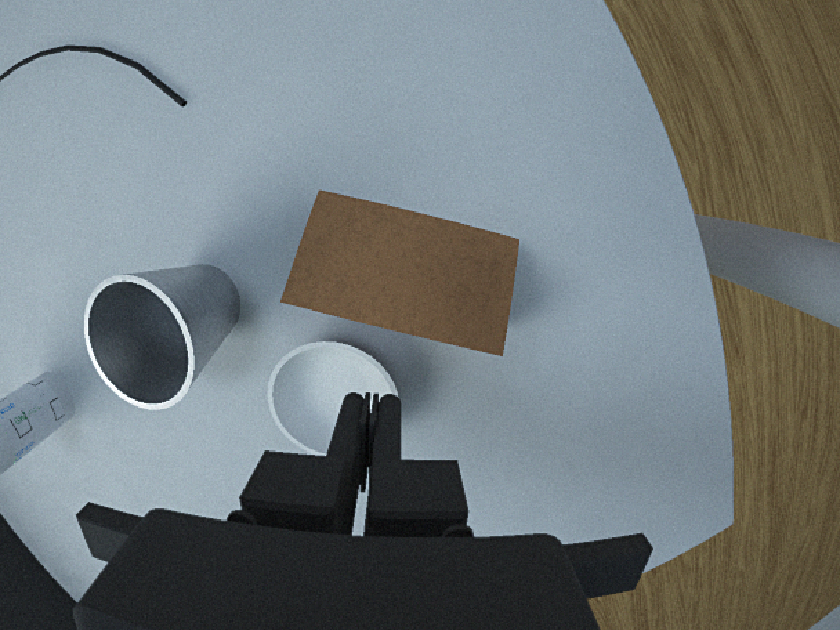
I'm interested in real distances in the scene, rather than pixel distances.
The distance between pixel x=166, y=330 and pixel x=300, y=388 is 88 millimeters.
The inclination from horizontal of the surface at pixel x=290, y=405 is 51°.
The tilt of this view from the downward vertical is 17°.
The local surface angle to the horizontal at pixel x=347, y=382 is 0°.
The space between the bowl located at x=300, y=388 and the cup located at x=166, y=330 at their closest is 32 millimeters.
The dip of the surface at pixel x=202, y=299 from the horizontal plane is 82°.
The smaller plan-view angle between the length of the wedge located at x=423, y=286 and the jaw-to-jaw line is 12°.
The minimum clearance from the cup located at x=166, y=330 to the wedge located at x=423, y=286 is 34 millimeters.
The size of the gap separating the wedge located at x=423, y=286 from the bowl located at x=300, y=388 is 19 millimeters.
